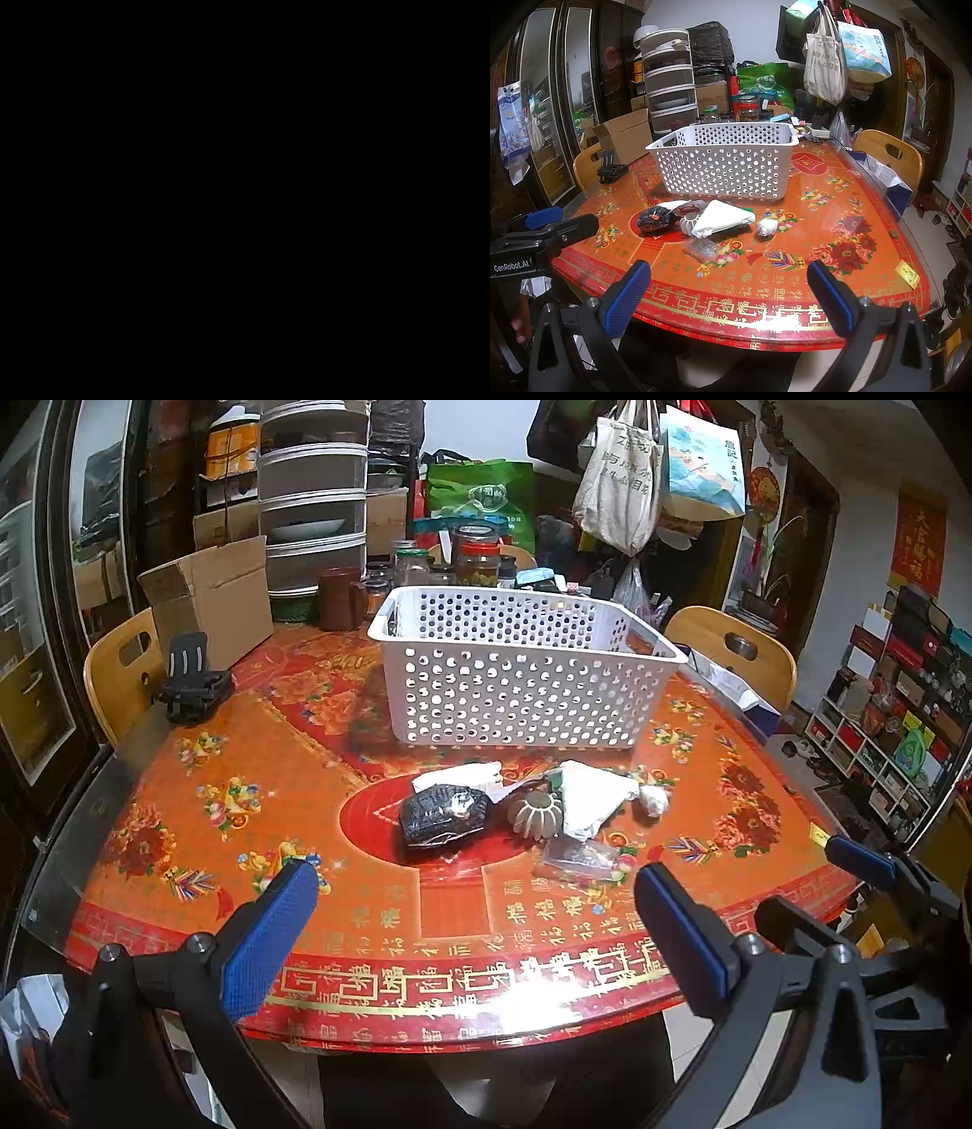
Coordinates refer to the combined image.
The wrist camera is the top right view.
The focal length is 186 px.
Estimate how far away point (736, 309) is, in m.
0.20
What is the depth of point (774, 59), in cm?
115.3
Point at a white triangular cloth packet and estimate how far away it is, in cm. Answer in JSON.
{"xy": [722, 217], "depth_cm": 28.3}
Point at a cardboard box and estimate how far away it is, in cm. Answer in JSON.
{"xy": [625, 135], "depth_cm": 60.7}
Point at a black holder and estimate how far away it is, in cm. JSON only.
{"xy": [610, 169], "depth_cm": 52.4}
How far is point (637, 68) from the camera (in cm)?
100.5
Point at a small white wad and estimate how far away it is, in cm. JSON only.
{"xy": [768, 227], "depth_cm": 27.8}
